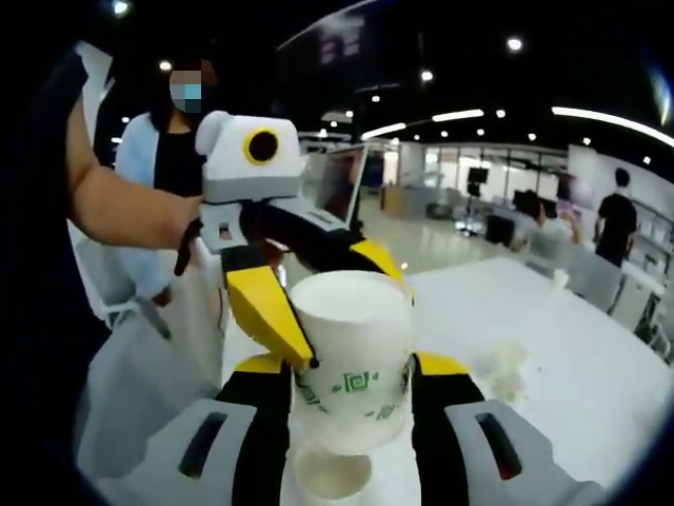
What's the distance from my viewpoint to the spot at pixel (413,277)? 0.714 meters.
So how far away from us is the spot at pixel (220,152) in this picture? 0.124 meters.
Guess how far the spot at pixel (412,256) is from the lens. 3.277 meters.
